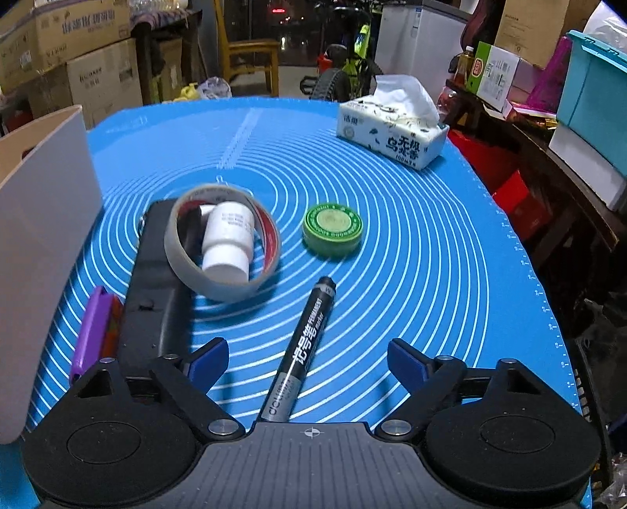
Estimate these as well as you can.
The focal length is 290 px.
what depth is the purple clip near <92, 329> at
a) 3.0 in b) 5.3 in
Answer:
b) 5.3 in
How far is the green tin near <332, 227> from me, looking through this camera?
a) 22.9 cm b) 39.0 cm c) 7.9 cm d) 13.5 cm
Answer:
a) 22.9 cm
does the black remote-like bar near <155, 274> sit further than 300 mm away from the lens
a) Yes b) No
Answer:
b) No
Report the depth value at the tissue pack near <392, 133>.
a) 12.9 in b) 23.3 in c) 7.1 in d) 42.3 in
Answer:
a) 12.9 in
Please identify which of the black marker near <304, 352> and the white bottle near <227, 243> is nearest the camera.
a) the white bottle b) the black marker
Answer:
b) the black marker
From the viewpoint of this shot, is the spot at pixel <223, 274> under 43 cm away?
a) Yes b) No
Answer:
a) Yes
